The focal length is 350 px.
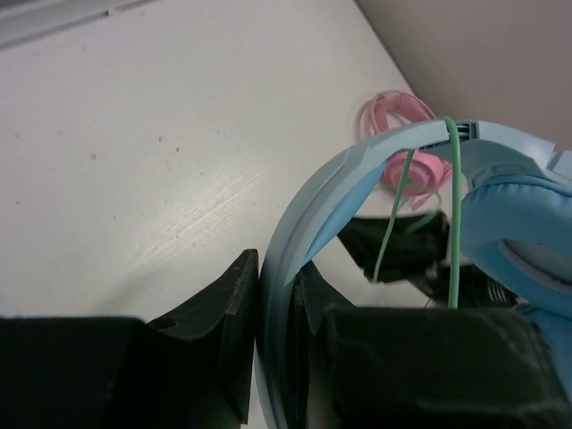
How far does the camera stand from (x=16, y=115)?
0.413m

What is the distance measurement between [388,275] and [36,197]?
0.422 m

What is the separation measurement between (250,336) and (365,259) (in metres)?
0.337

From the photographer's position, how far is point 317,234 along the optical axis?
0.390ft

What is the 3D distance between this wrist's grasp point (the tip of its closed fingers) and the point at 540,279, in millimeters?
140

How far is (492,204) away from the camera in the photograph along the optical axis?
16.0 centimetres

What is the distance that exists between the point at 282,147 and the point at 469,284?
348 millimetres

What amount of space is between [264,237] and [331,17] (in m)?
0.483

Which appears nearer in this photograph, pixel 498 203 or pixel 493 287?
pixel 498 203

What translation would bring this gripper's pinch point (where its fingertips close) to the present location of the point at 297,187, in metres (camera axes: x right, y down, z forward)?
(0.020, -0.070, 0.434)

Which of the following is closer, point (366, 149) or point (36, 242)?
point (366, 149)

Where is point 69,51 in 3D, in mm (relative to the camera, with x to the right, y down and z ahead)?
(-289, -221, 455)

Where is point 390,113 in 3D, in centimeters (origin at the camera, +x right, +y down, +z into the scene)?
(20.7, -21.5, 70.9)

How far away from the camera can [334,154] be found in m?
0.635

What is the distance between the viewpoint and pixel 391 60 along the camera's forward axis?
2.532ft

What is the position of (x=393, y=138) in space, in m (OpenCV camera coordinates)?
(0.039, -0.030, 0.129)

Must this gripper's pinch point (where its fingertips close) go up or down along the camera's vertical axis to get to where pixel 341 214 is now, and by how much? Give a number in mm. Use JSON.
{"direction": "up", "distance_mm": 18}

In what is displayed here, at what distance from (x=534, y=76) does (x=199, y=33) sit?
2.090 ft

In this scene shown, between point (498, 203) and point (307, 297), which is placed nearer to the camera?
point (307, 297)

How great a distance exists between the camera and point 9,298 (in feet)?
1.240

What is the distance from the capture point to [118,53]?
0.485 metres

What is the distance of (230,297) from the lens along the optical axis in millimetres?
92

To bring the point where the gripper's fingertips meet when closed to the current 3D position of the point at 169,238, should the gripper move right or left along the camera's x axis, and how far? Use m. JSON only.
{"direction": "left", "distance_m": 0.155}

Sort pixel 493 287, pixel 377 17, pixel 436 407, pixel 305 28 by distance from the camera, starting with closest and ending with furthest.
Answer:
1. pixel 436 407
2. pixel 493 287
3. pixel 305 28
4. pixel 377 17

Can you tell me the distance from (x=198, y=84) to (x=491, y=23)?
0.575 meters

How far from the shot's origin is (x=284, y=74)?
617 millimetres

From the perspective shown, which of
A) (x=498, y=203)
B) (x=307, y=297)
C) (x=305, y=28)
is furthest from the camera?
(x=305, y=28)
